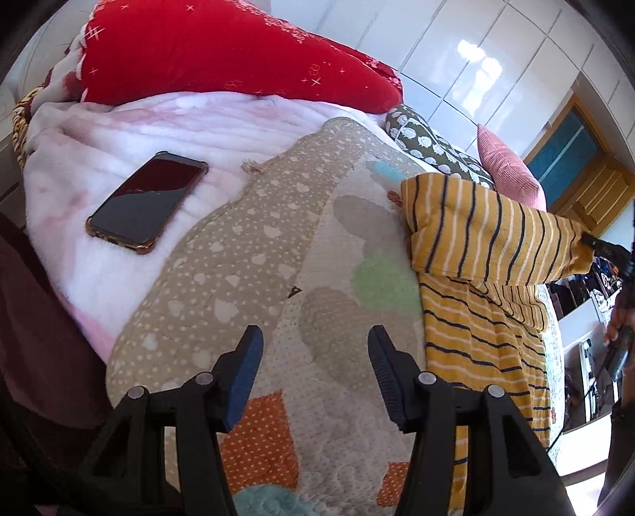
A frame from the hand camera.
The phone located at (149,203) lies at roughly 18.6 cm from the camera.
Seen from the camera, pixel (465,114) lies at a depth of 149.3 cm.
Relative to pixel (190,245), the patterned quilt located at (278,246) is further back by 4.2 cm.
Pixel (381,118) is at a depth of 66.2 cm.
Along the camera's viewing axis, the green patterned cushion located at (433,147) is 54.8 cm out.
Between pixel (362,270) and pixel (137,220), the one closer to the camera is pixel (137,220).
